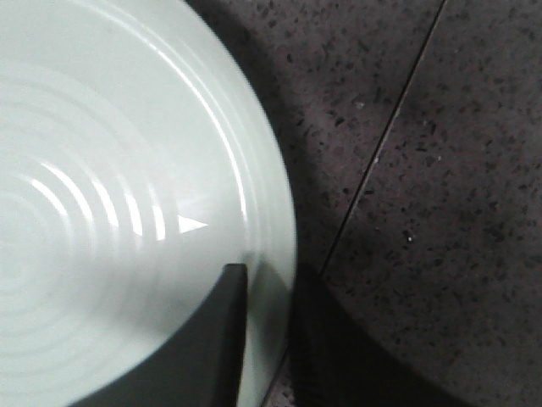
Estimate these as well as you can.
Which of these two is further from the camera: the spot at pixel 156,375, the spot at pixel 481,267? My answer is the spot at pixel 481,267.
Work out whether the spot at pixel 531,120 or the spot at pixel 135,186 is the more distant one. The spot at pixel 531,120, by depth.
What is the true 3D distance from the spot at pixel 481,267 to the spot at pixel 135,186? Roughly 10.7 centimeters in a straight line.
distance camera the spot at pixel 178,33 11.9 centimeters from the camera.
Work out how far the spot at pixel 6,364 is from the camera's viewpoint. 13.0 centimeters, roughly.
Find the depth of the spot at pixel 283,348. Roughly 12.5 centimeters.
